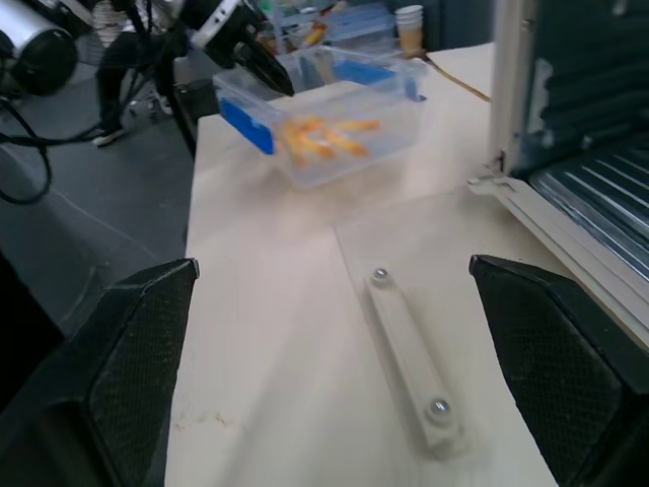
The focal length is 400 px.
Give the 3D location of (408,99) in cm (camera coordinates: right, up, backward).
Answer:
(9.1, 14.4, -40.6)

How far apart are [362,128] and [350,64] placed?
5.36 inches

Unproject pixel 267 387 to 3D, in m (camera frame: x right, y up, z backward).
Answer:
(-0.033, -0.093, -0.256)

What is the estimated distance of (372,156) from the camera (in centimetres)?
42.8

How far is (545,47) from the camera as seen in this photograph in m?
0.266

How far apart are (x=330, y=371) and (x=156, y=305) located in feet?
0.637

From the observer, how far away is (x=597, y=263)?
0.771 ft

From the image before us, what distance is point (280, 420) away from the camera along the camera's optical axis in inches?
9.35

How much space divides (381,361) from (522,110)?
20.9 cm

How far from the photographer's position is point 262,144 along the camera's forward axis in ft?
1.360

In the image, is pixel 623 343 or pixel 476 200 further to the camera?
pixel 476 200

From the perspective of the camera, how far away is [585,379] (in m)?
0.062

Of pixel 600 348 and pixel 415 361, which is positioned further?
pixel 415 361

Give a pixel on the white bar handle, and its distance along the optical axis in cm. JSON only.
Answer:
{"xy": [406, 370], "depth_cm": 23.4}

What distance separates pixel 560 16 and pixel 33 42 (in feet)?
1.280

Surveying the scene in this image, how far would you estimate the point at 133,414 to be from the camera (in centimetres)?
6.5

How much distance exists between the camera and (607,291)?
0.222 metres

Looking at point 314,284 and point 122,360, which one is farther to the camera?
point 314,284
